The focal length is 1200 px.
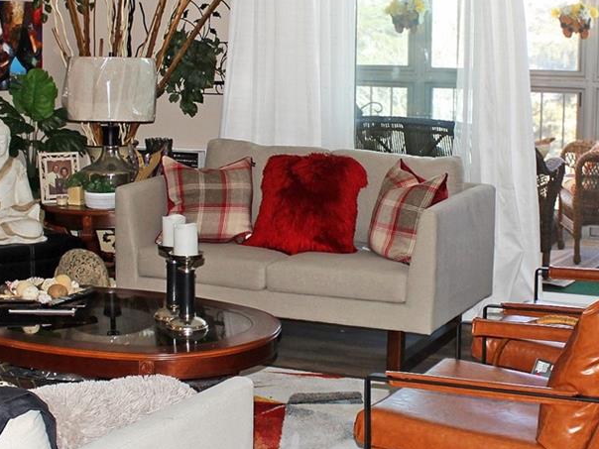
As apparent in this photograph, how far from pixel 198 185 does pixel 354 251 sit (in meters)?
0.88

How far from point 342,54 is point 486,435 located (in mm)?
3945

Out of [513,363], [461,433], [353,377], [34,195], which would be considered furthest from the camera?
[34,195]

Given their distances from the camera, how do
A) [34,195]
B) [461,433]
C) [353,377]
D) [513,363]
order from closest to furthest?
[461,433]
[513,363]
[353,377]
[34,195]

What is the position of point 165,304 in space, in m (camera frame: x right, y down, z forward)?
(-0.53, 0.32, 4.76)

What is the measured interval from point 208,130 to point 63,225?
4.56 feet

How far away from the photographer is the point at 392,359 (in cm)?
545

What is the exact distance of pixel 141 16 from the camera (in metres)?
7.56

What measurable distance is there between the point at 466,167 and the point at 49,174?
7.66 feet

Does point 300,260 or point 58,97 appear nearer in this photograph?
point 300,260

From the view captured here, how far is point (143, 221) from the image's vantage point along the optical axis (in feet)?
19.7

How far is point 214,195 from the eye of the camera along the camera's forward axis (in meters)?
6.04

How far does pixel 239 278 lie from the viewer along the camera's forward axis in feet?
18.8

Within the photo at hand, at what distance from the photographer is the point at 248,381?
3.21 m

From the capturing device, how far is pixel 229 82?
283 inches

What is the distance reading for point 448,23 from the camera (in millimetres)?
6970

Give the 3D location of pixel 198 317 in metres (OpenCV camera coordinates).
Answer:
(-0.38, 0.35, 4.56)

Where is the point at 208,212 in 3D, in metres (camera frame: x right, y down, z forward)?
(-0.45, -0.06, 6.02)

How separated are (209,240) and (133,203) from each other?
42 centimetres

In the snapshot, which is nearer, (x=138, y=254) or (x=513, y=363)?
(x=513, y=363)

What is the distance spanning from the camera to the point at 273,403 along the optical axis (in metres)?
5.08

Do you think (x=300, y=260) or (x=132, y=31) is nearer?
(x=300, y=260)

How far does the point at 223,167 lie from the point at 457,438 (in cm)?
314
